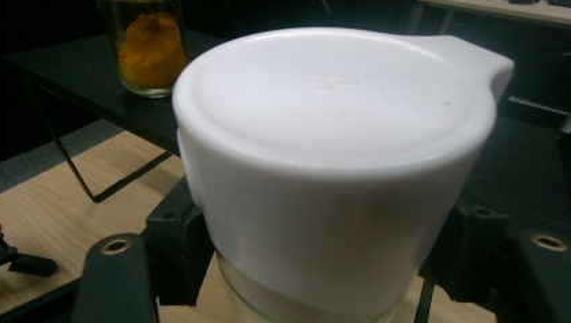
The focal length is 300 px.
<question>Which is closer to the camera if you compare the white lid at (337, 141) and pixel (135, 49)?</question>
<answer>the white lid at (337, 141)</answer>
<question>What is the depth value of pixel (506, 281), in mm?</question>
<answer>65 mm</answer>
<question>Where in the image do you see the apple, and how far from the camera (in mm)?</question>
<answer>I can't tell, because I don't see any apple.</answer>
